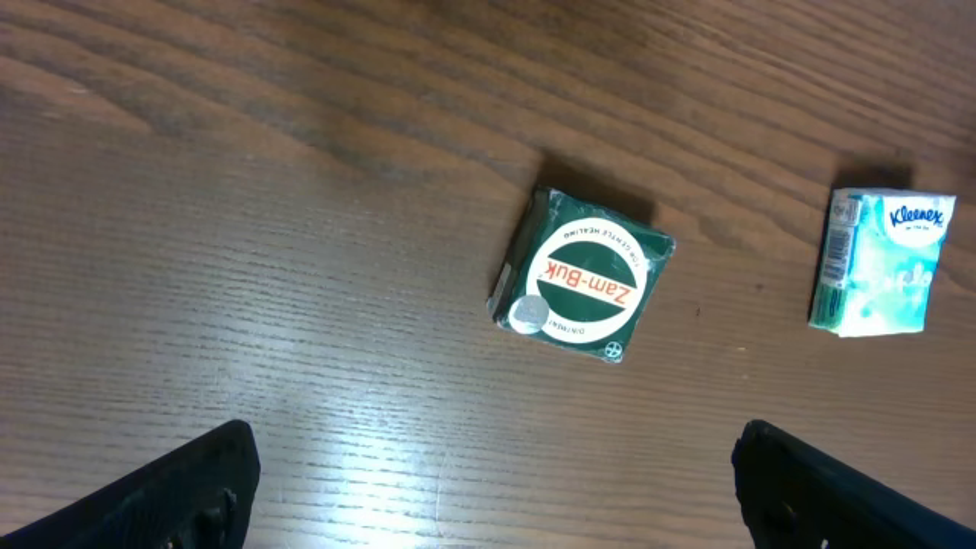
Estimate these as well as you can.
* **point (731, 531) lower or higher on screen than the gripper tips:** Lower.
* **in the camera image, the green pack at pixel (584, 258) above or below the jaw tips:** Above.
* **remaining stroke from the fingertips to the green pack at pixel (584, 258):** 5 in.
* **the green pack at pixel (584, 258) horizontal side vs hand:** Right.
